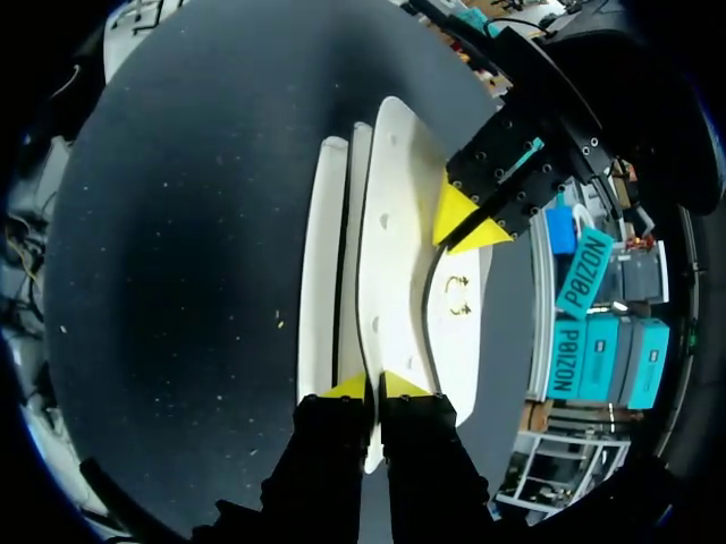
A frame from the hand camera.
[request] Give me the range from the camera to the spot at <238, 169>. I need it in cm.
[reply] 10.9
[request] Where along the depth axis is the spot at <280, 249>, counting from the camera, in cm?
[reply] 12.6
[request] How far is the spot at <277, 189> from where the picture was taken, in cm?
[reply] 12.4
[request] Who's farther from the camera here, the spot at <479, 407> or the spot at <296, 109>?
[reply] spot at <479, 407>
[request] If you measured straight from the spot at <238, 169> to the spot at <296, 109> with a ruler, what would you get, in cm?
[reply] 6.6
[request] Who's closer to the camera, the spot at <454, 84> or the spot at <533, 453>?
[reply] spot at <454, 84>
